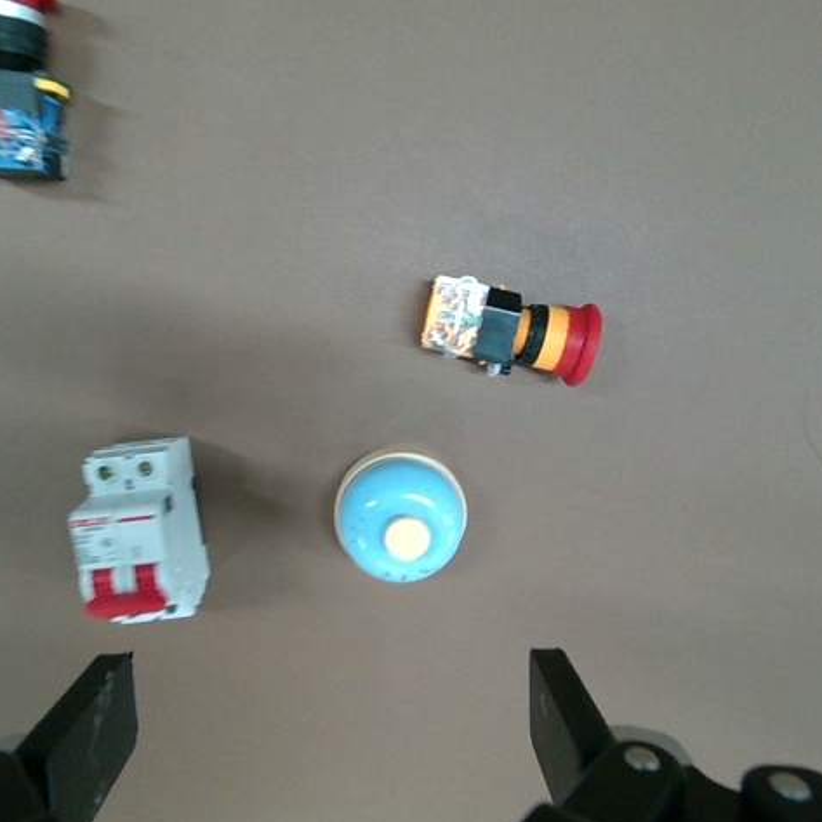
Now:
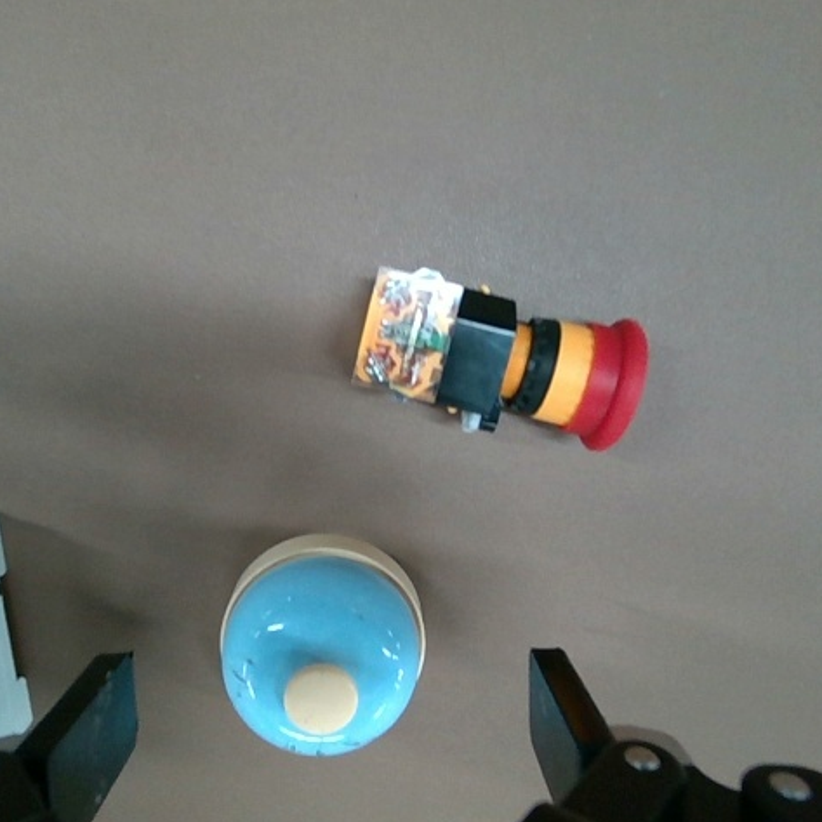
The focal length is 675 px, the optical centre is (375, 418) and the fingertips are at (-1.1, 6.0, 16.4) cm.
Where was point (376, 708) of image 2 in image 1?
[439, 546]
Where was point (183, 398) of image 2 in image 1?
[307, 361]
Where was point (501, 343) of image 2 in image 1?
[512, 320]
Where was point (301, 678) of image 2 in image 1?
[394, 527]
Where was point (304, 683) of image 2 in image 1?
[397, 530]
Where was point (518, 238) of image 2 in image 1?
[522, 252]
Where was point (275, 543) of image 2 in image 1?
[367, 453]
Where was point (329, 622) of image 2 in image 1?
[409, 495]
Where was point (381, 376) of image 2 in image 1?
[439, 342]
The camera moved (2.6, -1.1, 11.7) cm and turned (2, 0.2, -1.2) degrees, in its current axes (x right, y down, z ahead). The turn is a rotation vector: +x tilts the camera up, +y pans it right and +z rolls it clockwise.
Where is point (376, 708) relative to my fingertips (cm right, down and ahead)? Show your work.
Match in image 1: (439, 546)
Lens distortion: small
With the camera's turn undone = (439, 546) rotated by (-2, -0.2, 1.2) degrees = (434, 572)
Parallax in y = 572 - 708 = -136 px
Pixels from centre = 572 - 418 = 154 px
Depth = (focal length · move down - pixels from centre · move ahead) / parallax = (675 · (-1.1) - 154 · 11.7) / (-136) = (-742.5 - 1801.8) / (-136) = -2544.3 / (-136) = 18.7 cm
Right of the camera = (x - centre x) · depth / focal length = (376 - 375) · 18.7 / 675 = 0.0 cm
Down from the camera = (y - centre y) · depth / focal length = (708 - 418) · 18.7 / 675 = 8.0 cm
Offset = (right, down, depth) - fingertips = (0.0, 8.0, 18.7) - (-1.1, 6.0, 16.4) = (1.1, 2.0, 2.3) cm
Between the fingers? no
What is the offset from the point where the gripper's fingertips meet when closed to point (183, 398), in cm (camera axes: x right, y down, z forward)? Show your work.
Match in image 1: (307, 361)
Lens distortion: small
With the camera's turn undone = (307, 361) rotated by (-2, -0.2, 1.2) degrees = (306, 383)
Parallax in x = 306 - 183 = 123 px
Pixels from centre = 306 - 375 = -69 px
Depth = (focal length · move right - pixels from centre · move ahead) / parallax = (675 · 2.6 - (-69) · 11.7) / 123 = (1755 - (-807.3)) / 123 = 2562.3 / 123 = 20.8 cm
Right of the camera = (x - centre x) · depth / focal length = (183 - 375) · 20.8 / 675 = -5.9 cm
Down from the camera = (y - centre y) · depth / focal length = (398 - 418) · 20.8 / 675 = -0.6 cm
Offset = (right, down, depth) - fingertips = (-5.9, -0.6, 20.8) - (-1.1, 6.0, 16.4) = (-4.8, -6.6, 4.4) cm
Between the fingers? no
